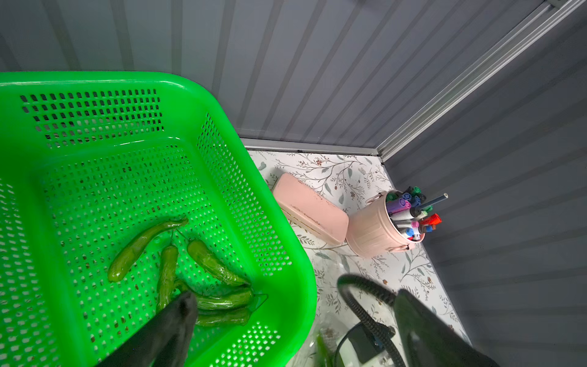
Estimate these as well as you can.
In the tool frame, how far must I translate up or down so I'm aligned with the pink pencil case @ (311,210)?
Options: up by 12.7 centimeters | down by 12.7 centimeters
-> down by 12.7 centimeters
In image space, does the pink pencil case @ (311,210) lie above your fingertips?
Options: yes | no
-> yes
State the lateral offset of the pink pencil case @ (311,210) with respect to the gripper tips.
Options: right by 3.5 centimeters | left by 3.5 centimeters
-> right by 3.5 centimeters
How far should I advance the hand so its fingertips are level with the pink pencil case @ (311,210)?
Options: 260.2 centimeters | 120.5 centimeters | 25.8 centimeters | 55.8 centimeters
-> 25.8 centimeters
